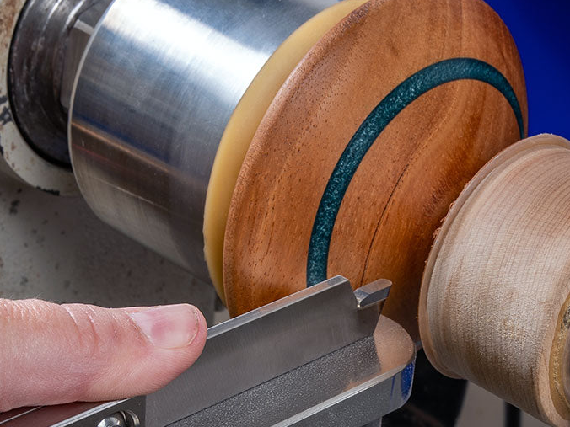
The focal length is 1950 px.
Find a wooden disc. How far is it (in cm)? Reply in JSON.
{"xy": [373, 148], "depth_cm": 51.6}
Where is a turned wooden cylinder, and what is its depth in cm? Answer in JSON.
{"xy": [528, 269], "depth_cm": 50.2}
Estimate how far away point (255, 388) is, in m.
0.485
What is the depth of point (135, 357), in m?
0.474
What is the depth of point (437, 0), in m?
0.517
